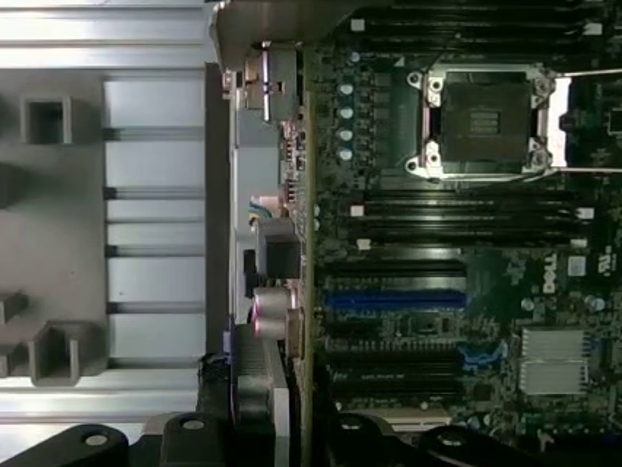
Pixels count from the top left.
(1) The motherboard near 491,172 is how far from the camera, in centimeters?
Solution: 37.3 centimeters
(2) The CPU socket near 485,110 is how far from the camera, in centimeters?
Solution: 36.8 centimeters
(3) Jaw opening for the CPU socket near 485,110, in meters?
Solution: 0.081 meters
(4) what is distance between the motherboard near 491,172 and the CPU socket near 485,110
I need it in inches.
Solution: 1.6 inches
